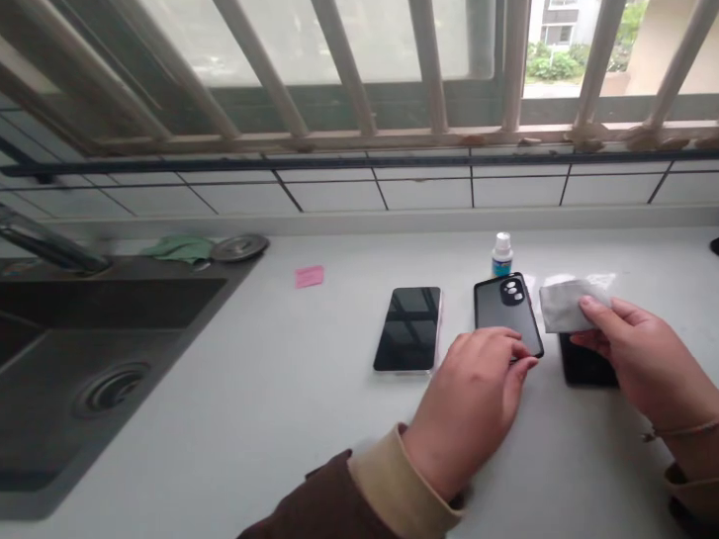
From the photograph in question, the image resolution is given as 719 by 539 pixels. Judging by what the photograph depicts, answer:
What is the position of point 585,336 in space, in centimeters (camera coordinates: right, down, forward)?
(24.6, 10.6, 31.1)

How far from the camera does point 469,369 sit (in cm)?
26.5

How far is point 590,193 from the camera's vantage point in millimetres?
416

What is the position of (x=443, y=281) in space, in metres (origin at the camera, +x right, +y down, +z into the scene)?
(0.121, 0.025, 0.471)

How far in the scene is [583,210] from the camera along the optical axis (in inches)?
17.39

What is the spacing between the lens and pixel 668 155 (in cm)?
31.7

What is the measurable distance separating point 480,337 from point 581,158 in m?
0.360

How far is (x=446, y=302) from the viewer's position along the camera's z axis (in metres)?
0.441

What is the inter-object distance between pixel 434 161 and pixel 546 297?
0.301 metres

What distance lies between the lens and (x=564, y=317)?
0.292 metres

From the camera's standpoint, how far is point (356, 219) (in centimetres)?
58.8

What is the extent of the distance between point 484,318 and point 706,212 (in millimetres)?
459

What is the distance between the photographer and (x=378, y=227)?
59.0cm

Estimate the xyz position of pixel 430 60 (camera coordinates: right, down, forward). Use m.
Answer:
(0.072, -0.322, 0.330)

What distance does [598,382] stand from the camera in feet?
0.997
